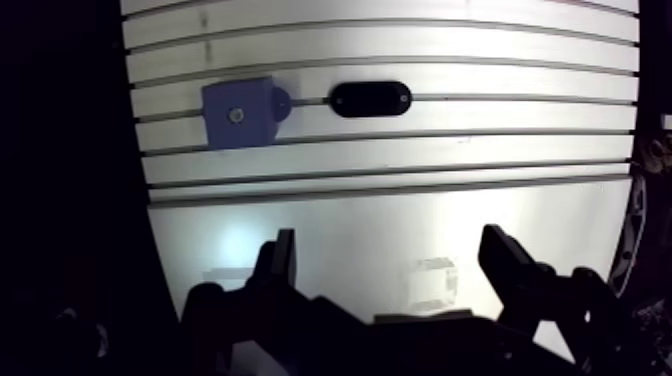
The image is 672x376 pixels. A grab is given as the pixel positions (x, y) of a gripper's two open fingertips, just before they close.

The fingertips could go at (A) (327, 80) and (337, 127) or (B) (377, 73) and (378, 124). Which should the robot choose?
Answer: B

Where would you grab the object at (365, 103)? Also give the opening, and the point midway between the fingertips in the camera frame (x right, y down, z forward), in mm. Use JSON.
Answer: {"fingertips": [[371, 74], [373, 125]], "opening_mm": 67, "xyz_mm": [65, -117, 479]}

